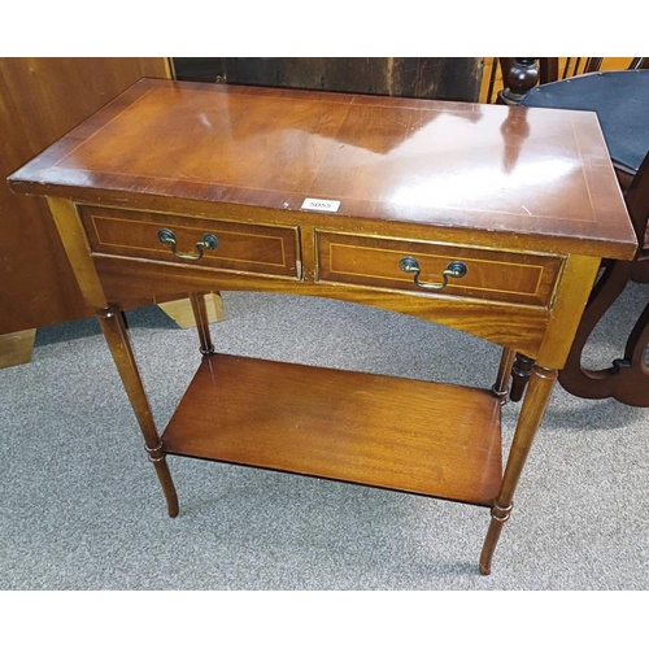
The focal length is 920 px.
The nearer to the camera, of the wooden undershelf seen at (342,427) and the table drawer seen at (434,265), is the table drawer.
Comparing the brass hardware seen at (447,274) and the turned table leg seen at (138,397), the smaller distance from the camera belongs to the brass hardware.
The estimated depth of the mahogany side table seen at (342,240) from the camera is 1.15 m.
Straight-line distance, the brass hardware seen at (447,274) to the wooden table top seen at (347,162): 0.21 m.
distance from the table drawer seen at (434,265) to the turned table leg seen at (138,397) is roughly 0.53 m
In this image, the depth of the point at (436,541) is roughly 1.57 m.
